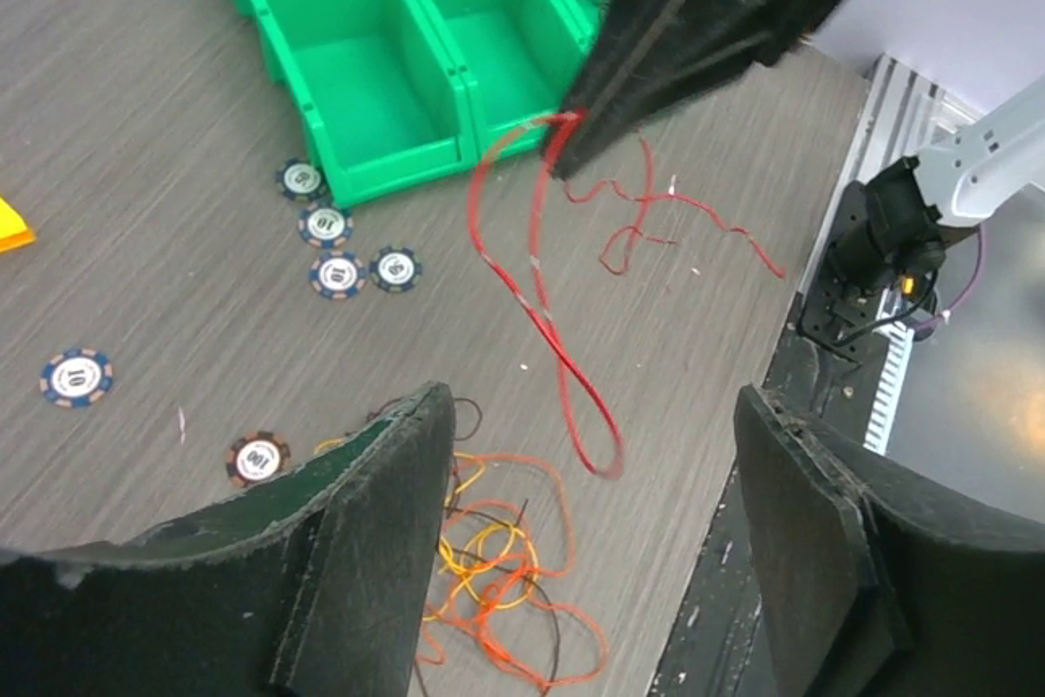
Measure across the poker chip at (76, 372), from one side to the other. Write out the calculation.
Actual span: about 4.0 cm
Edge pixels: (76, 349), (76, 407)
Span in the image = 407 - 349 = 58 px
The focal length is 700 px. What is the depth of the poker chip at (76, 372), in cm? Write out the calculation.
Depth = focal length * actual span / span in the image = 700 * 4.0 / 58 = 48.3 cm
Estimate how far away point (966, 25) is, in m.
0.780
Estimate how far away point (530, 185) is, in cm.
62.7
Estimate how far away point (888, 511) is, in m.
0.078
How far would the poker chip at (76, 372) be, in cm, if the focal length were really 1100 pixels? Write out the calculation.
Depth = focal length * actual span / span in the image = 1100 * 4.0 / 58 = 75.9 cm
